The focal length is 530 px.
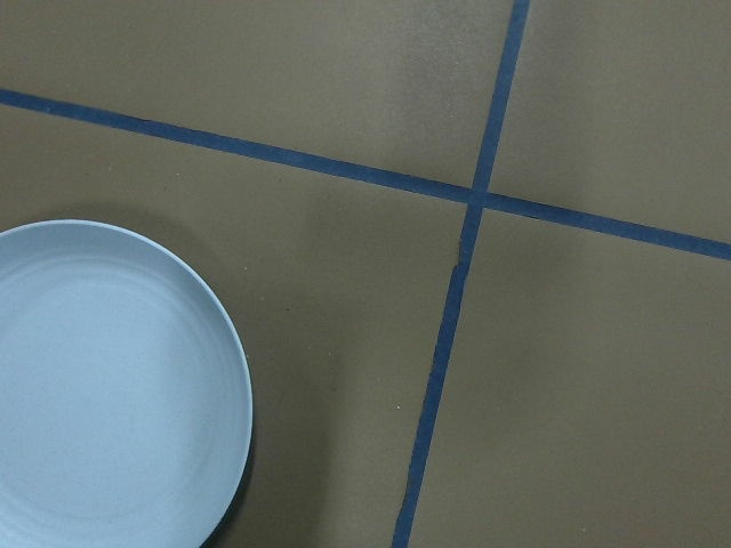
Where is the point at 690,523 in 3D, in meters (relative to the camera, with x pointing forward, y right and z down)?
(0.326, 0.201, 0.156)

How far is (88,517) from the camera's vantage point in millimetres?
332

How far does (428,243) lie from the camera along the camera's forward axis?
336mm

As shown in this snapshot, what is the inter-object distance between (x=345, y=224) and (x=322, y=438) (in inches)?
5.41

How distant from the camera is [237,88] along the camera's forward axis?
0.344 meters

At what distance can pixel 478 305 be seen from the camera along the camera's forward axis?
334mm

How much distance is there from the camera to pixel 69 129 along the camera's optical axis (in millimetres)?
347

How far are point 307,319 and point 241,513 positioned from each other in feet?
0.429

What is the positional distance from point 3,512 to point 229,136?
0.905 ft

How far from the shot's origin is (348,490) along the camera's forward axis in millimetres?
334

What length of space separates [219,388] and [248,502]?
0.252ft

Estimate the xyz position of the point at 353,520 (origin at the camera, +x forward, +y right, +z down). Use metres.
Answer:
(0.333, -0.008, 0.156)

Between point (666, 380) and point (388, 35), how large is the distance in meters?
0.280

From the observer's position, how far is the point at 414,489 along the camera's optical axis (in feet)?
1.090

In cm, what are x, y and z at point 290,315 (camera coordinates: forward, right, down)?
(33.8, -4.9, 2.8)

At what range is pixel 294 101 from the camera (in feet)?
1.122

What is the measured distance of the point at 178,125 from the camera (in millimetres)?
344

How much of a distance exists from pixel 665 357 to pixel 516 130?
0.558 ft
